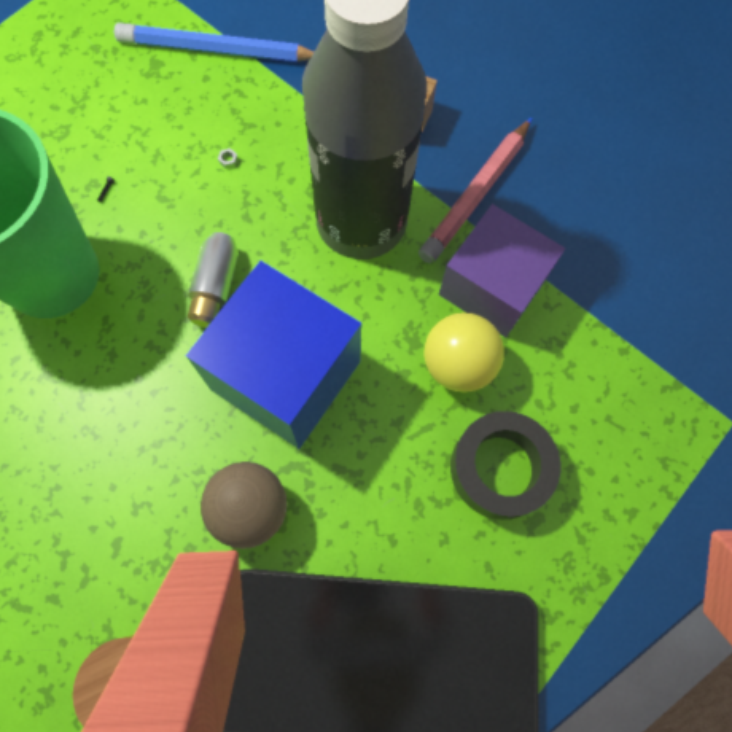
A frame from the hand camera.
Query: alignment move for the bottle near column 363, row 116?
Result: Left 0.012 m; up 0.087 m
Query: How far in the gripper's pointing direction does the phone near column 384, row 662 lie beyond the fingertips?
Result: 0.173 m
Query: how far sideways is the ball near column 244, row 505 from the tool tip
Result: Left 0.064 m
